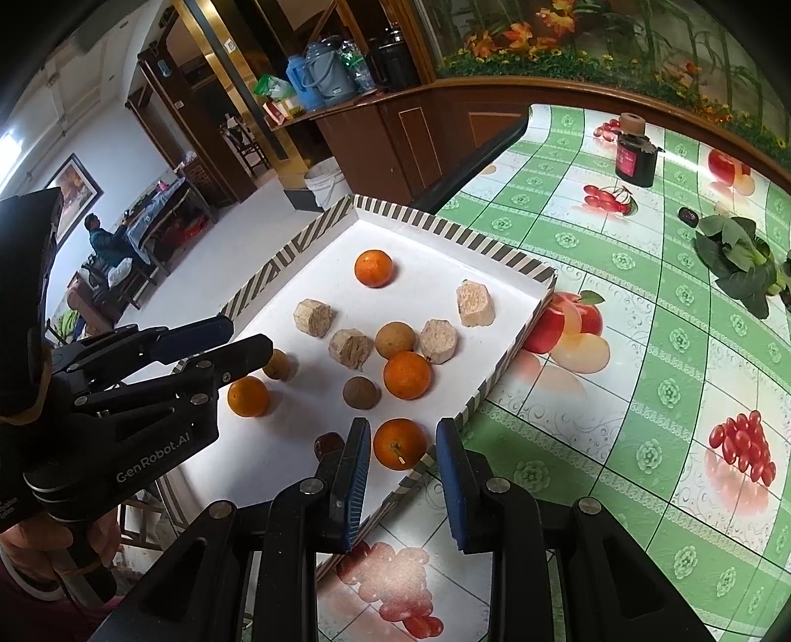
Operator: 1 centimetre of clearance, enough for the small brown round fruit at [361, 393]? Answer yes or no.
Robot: no
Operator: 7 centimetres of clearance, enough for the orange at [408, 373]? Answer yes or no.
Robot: yes
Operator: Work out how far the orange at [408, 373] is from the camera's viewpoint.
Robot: The depth is 19 centimetres.
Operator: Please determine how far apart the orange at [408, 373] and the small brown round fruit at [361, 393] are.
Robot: About 4 centimetres.
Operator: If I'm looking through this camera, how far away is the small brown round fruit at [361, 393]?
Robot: I'd estimate 20 centimetres.
